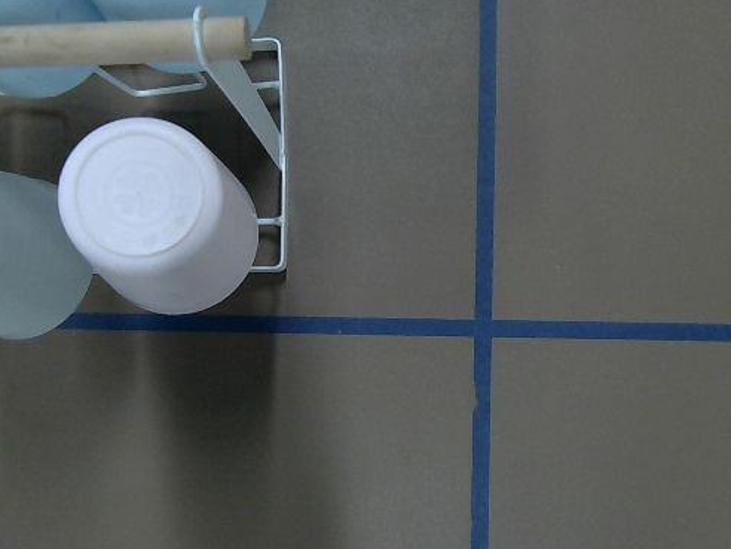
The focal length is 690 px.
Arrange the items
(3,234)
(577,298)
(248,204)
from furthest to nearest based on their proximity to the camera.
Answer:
(577,298)
(248,204)
(3,234)

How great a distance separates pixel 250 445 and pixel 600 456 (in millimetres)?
198

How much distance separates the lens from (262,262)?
395 millimetres

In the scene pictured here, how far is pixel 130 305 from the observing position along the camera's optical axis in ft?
1.30

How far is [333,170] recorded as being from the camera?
1.310 ft

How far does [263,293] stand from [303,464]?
0.10 m

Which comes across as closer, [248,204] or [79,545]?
[248,204]

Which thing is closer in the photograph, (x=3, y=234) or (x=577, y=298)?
(x=3, y=234)

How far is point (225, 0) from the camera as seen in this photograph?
0.29 metres

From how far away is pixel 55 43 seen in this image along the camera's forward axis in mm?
227

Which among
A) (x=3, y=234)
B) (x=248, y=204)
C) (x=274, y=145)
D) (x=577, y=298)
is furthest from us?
(x=577, y=298)

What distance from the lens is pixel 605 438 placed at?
38.5 centimetres

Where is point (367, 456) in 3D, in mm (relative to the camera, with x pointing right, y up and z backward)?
(1, -103, -387)

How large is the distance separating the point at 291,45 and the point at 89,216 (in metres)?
0.21

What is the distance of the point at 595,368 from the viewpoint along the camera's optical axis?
0.39 meters

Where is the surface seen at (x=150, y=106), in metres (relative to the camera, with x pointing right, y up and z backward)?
(-0.125, 0.098, -0.403)

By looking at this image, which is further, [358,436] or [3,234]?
[358,436]

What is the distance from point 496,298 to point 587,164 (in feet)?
0.30

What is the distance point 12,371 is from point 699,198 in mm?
407

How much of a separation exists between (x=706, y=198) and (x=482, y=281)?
0.442ft

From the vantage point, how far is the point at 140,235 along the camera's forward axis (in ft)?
0.78

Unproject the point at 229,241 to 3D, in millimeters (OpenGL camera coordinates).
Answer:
(-54, 13, -270)

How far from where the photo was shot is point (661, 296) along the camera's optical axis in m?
0.39
